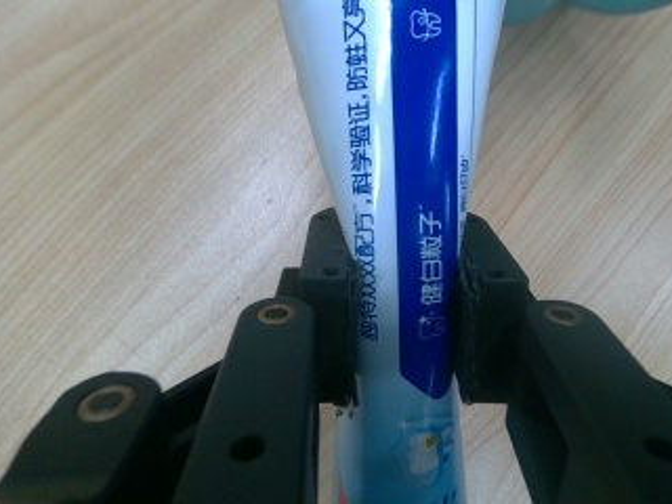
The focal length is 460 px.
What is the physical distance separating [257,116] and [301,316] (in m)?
0.13

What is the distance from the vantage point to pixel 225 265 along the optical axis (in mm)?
178

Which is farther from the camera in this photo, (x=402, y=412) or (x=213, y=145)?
(x=213, y=145)

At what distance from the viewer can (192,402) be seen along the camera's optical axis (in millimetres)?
69

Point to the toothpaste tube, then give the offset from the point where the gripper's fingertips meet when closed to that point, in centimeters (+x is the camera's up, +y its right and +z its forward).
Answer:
[404, 211], offset (0.9, -0.5, -3.1)

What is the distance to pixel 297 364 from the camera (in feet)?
0.21

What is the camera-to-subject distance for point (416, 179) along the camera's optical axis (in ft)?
0.26

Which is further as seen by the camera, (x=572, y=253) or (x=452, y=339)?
(x=572, y=253)

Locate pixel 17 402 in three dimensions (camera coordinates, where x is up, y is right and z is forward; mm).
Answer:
(-55, -117, 175)

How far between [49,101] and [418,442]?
0.612 feet

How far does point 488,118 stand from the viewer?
18.2cm

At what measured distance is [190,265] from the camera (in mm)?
178

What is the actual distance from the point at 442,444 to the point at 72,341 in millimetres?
149

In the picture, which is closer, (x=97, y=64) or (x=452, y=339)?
(x=452, y=339)

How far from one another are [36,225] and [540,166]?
0.20m

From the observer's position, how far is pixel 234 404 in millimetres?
56

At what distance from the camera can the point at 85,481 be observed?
5.1 cm

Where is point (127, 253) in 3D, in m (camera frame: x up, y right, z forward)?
(0.000, -0.079, 0.179)
